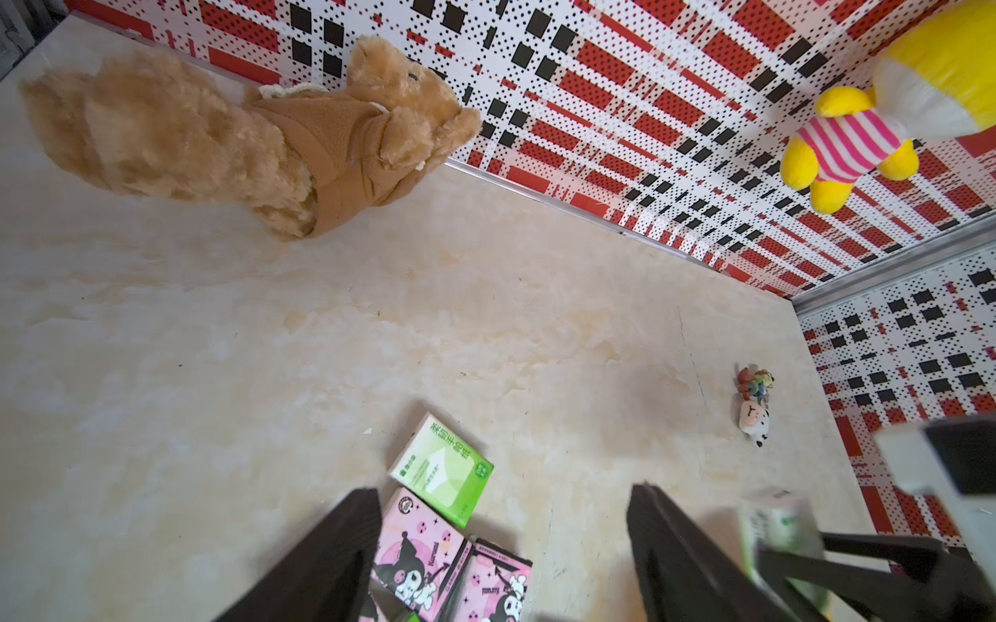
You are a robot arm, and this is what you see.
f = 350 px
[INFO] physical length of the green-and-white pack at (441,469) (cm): 7.3
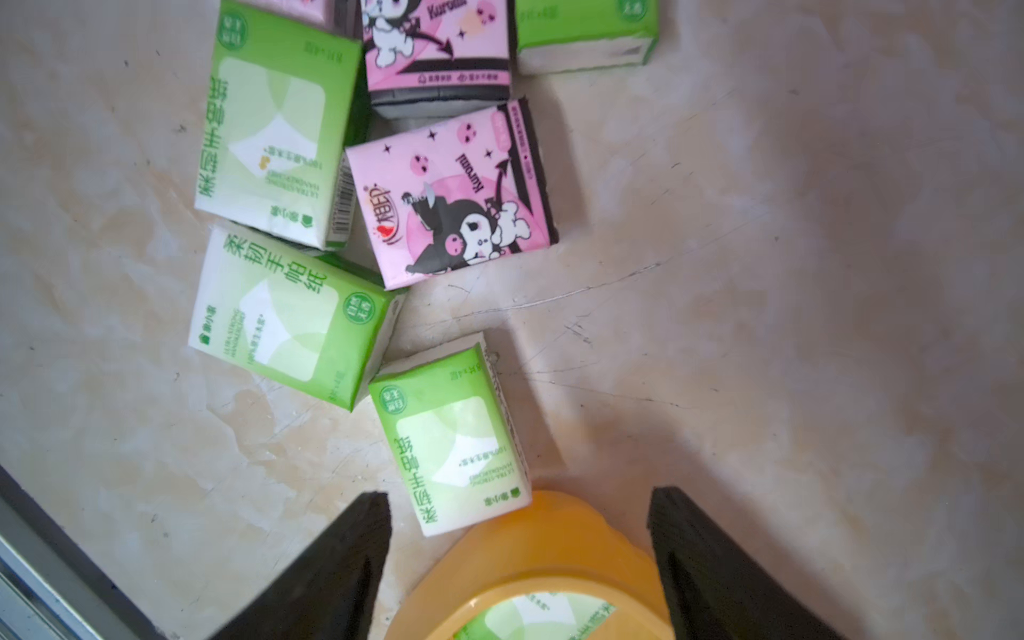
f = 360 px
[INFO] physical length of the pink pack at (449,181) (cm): 7.2
